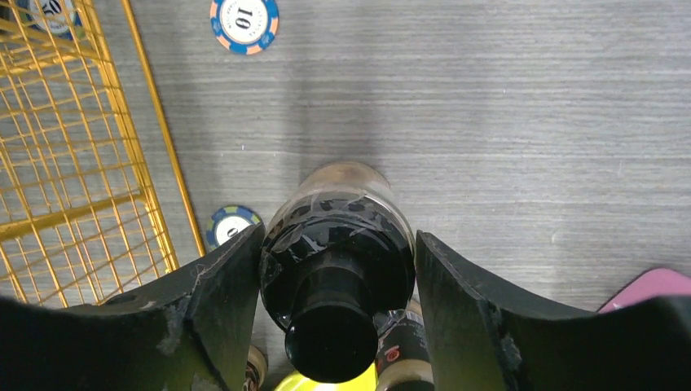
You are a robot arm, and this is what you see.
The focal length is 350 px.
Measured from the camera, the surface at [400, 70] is 21.1cm away.
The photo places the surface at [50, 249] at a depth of 24.5cm.
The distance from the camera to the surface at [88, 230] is 24.1cm.
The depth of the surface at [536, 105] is 21.3cm.
